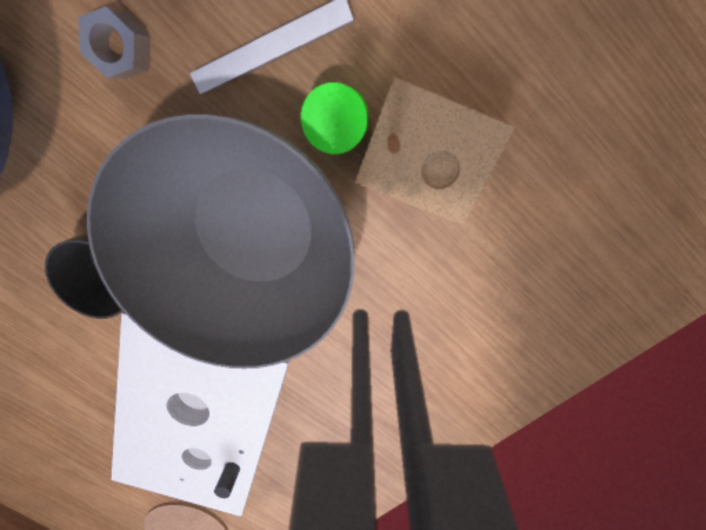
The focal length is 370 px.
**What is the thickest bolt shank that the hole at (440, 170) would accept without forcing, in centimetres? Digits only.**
2

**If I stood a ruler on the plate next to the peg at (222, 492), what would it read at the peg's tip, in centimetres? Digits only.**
2

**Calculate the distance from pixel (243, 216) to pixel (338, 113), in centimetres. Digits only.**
10

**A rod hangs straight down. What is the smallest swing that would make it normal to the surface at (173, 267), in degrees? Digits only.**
50

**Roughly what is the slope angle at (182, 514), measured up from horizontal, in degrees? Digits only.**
0

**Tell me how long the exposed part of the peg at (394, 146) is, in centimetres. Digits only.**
4

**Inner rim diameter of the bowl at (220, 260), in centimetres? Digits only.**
15

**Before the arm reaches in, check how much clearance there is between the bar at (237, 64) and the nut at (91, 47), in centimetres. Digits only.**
3

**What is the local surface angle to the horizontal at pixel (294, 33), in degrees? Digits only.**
0

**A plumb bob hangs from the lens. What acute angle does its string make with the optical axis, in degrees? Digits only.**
24

